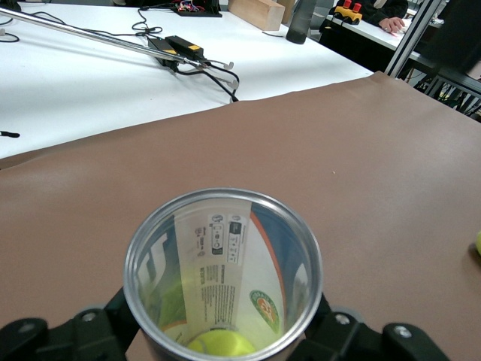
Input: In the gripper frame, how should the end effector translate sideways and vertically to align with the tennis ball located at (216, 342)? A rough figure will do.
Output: Left: 6 mm, down: 33 mm
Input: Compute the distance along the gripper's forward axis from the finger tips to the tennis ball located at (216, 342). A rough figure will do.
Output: 5 mm
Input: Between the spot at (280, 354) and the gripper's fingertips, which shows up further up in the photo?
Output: The gripper's fingertips
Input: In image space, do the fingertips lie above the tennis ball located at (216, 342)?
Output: Yes
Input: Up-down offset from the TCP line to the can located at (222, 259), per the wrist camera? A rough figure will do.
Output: Up: 21 mm
